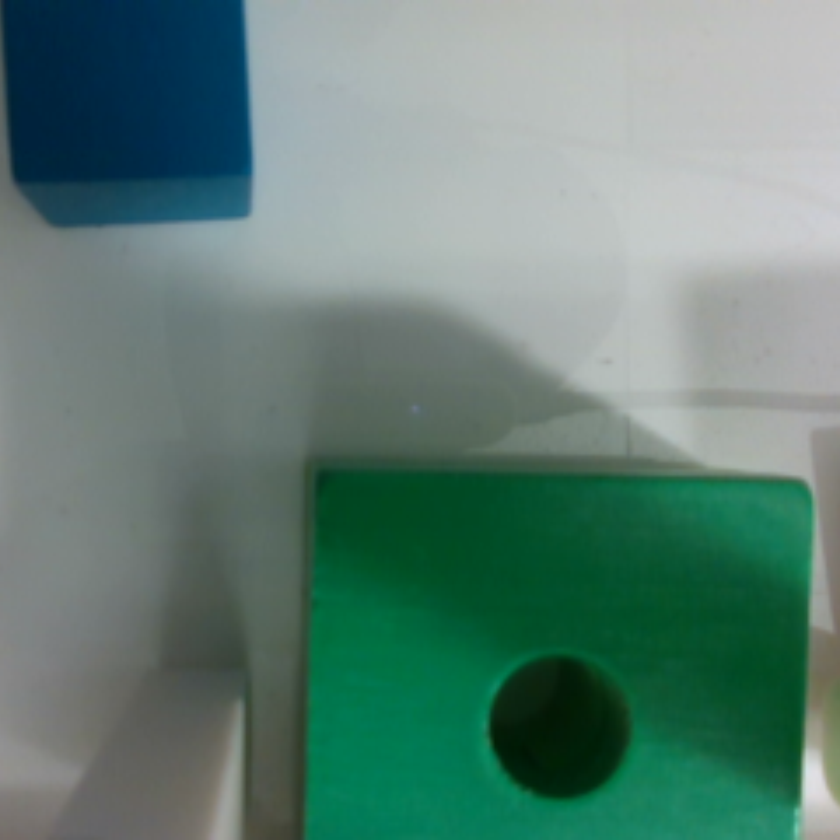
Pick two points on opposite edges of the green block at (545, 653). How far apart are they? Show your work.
Real span ≈ 5.9 cm
Edges: (310, 650), (807, 658)
Apparent span = √((807 − 310)² + (658 − 650)²) = 497 px
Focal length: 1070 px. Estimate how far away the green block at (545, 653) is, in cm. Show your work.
Distance = focal length × real span / apparent span = 1070 × 5.9 / 497 = 12.7 cm
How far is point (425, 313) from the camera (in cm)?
15.8
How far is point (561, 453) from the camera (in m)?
0.159
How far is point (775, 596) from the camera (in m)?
0.127
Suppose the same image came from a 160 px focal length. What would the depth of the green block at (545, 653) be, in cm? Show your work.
Distance = focal length × real span / apparent span = 160 × 5.9 / 497 = 1.9 cm
